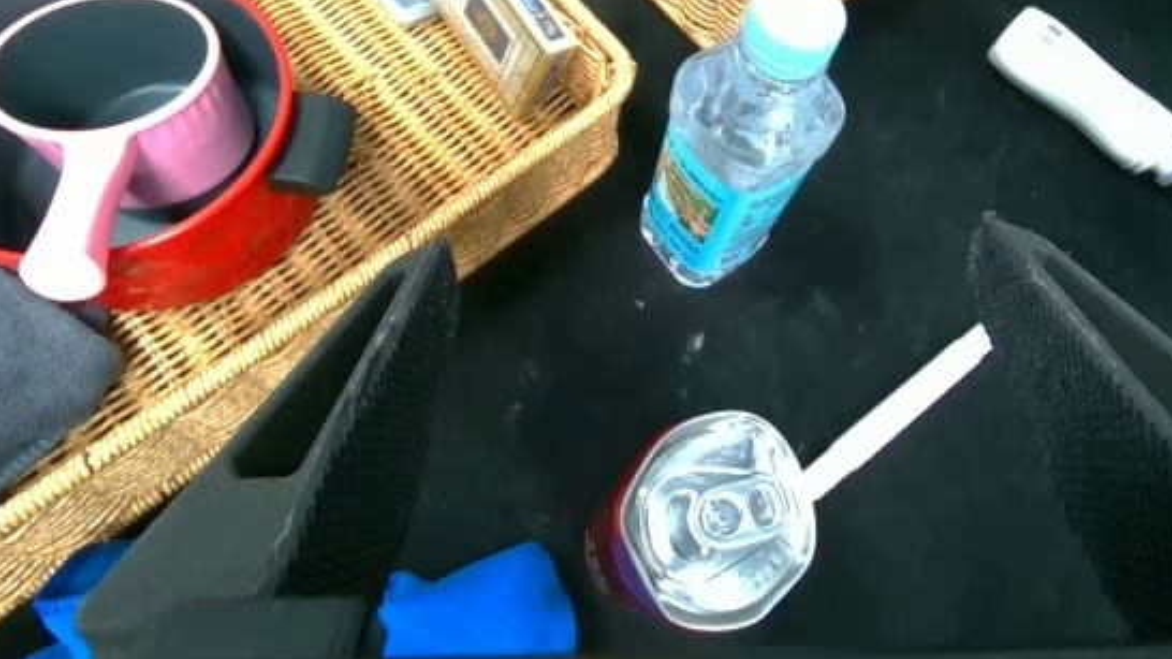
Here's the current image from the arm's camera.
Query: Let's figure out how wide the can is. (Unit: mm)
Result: 50 millimeters
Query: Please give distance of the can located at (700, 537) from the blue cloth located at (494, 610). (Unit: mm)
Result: 120 millimeters
